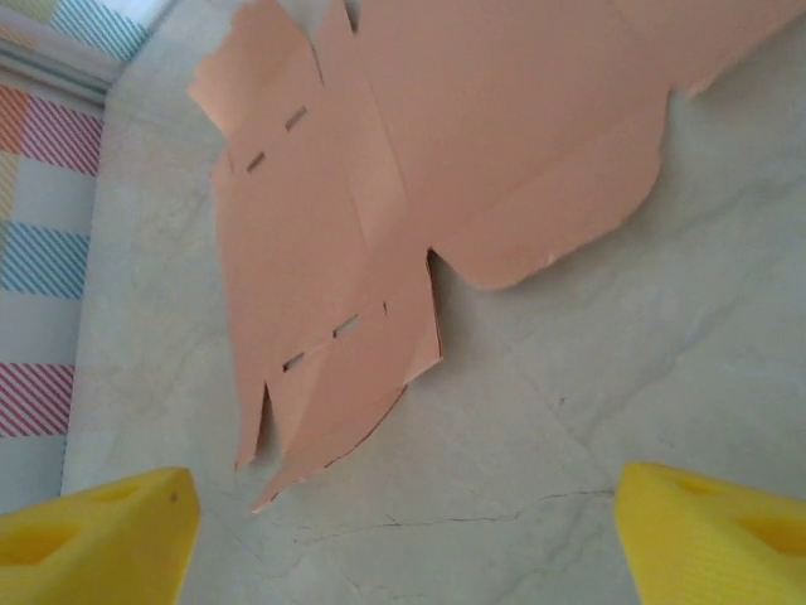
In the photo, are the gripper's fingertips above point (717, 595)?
yes
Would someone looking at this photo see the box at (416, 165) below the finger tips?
no
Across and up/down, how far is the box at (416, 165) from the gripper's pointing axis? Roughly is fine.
1 centimetre to the right and 3 centimetres up
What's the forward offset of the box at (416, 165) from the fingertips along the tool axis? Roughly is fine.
about 17 centimetres
